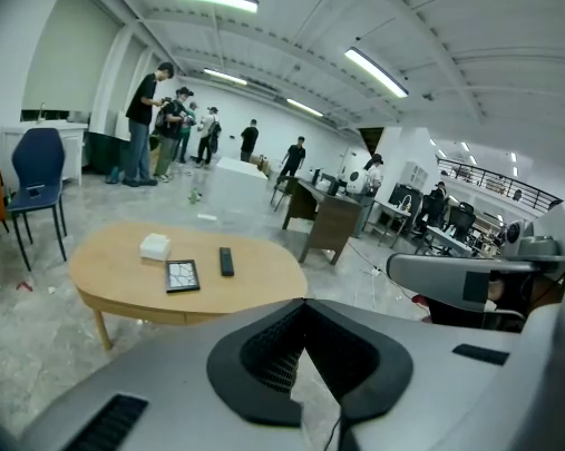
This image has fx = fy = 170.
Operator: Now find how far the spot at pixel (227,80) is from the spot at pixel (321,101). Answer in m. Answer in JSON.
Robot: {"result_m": 2.948}
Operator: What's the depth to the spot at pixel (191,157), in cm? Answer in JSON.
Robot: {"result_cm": 478.2}
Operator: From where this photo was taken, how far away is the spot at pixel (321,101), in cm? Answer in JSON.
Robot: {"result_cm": 403.0}
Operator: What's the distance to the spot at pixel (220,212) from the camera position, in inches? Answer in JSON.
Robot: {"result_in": 88.6}
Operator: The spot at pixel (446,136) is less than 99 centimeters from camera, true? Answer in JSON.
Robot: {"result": false}
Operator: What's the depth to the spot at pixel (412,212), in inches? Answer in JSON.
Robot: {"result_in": 112.0}
